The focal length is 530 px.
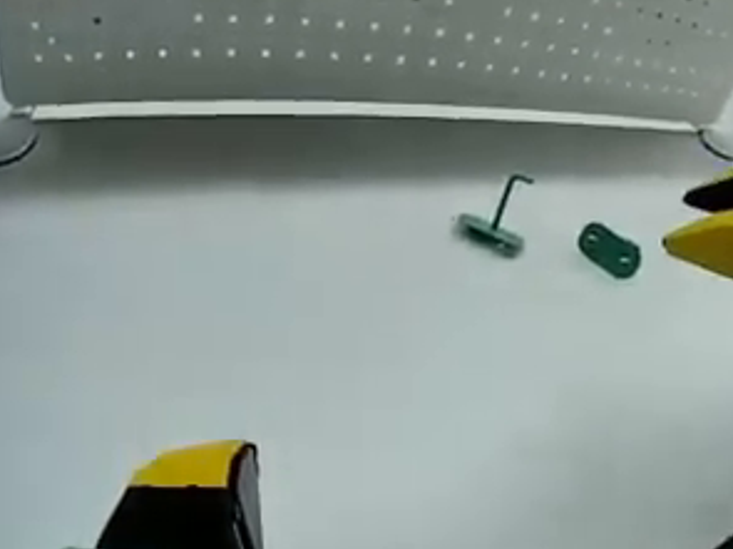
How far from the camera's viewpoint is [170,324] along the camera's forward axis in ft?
0.838

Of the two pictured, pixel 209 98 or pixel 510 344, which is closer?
pixel 510 344

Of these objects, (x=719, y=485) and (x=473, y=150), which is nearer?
(x=719, y=485)

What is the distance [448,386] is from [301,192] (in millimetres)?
157

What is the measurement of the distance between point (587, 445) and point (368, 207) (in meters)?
0.193

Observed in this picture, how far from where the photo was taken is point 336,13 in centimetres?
34.1

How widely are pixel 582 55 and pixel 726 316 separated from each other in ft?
0.843

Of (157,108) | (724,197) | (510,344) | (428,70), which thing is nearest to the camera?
(724,197)

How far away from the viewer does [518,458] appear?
0.226m

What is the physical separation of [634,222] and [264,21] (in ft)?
1.026

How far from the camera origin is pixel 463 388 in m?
0.252

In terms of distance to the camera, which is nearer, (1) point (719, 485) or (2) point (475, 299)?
(1) point (719, 485)

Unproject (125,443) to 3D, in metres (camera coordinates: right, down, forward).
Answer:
(-0.112, 0.075, 0.209)

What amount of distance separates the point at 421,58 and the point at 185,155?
0.628ft

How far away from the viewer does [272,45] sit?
13.79 inches

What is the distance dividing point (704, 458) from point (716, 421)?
1.20 inches

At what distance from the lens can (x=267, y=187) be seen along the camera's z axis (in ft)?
1.098

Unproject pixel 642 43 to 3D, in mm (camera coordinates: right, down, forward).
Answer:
(244, -212, 399)

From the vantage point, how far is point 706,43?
1.337ft

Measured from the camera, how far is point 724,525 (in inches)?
7.74

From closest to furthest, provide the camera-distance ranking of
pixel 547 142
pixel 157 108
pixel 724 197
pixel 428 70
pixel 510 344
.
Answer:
1. pixel 724 197
2. pixel 510 344
3. pixel 157 108
4. pixel 428 70
5. pixel 547 142

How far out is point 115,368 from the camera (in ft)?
0.763

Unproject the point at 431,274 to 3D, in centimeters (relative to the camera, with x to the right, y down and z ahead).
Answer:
(3.7, 0.0, 30.2)
